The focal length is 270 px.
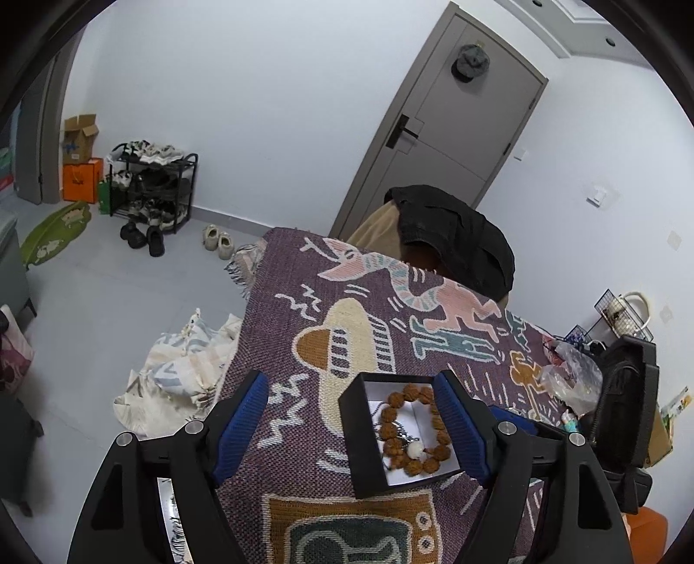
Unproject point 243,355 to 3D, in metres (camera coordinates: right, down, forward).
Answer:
(-0.109, 0.055, 0.257)

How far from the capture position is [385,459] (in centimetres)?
21.9

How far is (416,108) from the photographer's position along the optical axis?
1260 mm

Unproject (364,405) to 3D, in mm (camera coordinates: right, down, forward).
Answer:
(13, 94, 228)

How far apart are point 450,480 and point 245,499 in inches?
8.97

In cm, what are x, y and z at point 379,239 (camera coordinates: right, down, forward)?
(8.2, -16.8, 70.4)

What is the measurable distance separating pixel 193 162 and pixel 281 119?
1.959ft

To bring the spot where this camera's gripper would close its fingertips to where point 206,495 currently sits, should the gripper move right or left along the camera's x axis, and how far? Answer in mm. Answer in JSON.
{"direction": "left", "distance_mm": 37}

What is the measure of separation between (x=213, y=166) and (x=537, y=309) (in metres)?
2.042

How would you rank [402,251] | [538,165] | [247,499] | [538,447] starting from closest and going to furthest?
[538,447] < [247,499] < [402,251] < [538,165]

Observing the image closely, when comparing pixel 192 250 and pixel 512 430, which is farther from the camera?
pixel 192 250

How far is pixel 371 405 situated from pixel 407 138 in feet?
5.299

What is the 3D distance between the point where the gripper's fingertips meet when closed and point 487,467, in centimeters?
8.2

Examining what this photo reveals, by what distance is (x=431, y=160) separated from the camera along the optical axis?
149.7 cm

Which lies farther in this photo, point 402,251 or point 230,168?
point 230,168

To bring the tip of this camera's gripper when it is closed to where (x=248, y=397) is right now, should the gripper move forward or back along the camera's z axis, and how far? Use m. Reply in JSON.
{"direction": "back", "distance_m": 0.036}

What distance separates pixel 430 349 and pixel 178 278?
1.324 metres

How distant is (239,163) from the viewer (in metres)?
1.415

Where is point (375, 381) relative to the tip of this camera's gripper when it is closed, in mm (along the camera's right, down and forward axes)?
(27, 47, 135)

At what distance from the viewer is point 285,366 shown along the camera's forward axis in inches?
11.19

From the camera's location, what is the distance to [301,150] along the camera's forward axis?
4.638 ft

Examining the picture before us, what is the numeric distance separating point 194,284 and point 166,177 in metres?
0.756

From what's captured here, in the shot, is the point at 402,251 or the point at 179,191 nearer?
the point at 402,251

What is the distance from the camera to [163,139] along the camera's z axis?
1.186 meters

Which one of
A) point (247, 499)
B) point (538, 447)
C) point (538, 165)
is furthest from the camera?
point (538, 165)

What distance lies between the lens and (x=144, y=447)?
6.1 cm

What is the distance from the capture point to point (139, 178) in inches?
44.65
